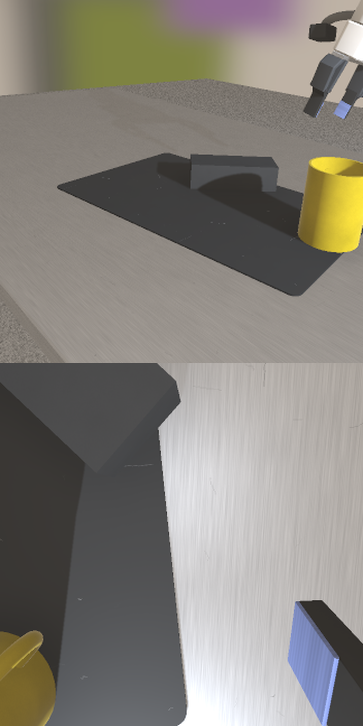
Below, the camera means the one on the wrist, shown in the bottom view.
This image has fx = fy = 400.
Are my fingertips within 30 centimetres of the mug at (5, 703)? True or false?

True

